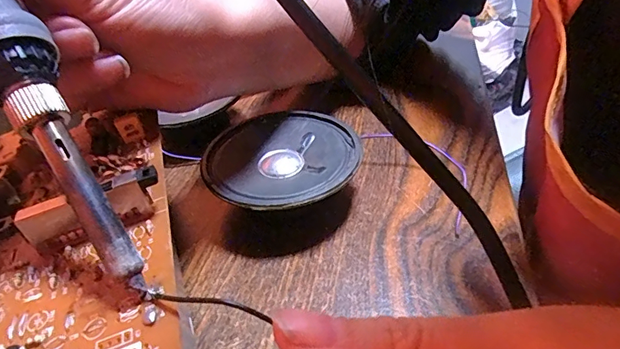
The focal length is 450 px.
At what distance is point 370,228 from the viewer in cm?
19.9

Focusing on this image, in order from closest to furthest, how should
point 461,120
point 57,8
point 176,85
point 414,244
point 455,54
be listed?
point 57,8 → point 176,85 → point 414,244 → point 461,120 → point 455,54

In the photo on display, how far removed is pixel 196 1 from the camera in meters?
0.150

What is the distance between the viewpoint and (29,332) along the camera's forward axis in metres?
0.102

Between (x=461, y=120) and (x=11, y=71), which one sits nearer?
(x=11, y=71)

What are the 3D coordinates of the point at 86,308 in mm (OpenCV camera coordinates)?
(-53, 32, 104)

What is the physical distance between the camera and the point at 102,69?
135 millimetres

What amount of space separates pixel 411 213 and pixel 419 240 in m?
0.017

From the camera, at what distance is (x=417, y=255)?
7.27 inches

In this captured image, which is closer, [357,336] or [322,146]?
[357,336]

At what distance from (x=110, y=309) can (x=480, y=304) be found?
12.5 centimetres

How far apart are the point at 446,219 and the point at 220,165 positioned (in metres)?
0.104

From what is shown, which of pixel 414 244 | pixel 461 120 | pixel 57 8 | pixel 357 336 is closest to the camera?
pixel 357 336

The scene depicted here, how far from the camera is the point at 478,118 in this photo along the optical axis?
0.255 metres

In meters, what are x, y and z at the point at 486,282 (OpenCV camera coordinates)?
(0.066, 0.040, 0.172)

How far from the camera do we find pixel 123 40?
13.6 centimetres

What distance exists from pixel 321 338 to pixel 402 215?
0.125 m

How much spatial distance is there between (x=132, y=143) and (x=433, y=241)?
0.126 meters

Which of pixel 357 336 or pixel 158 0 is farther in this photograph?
pixel 158 0

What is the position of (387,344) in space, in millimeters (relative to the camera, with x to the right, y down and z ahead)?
(14, 31, 85)

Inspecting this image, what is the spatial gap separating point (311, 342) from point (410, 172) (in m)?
0.154

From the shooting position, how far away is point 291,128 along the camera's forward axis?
23.0 centimetres

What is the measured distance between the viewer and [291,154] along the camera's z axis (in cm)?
21.9
